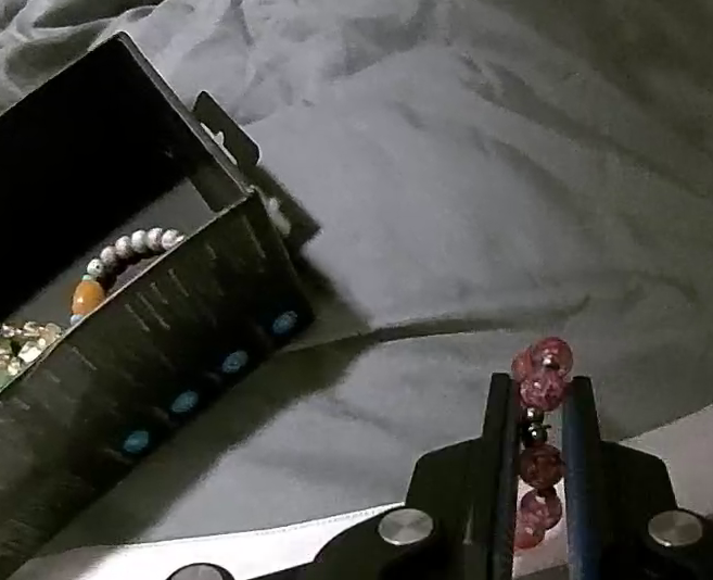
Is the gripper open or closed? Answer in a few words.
Closed on a beaded bracelet
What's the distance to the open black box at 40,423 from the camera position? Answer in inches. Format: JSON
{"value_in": 6.8}
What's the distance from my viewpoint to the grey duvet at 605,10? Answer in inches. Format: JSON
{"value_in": 10.8}
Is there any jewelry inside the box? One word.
Yes
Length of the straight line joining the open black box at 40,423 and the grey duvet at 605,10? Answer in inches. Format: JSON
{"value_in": 11.1}
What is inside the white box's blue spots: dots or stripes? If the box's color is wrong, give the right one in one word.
Black
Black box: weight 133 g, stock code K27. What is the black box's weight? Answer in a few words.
133 g
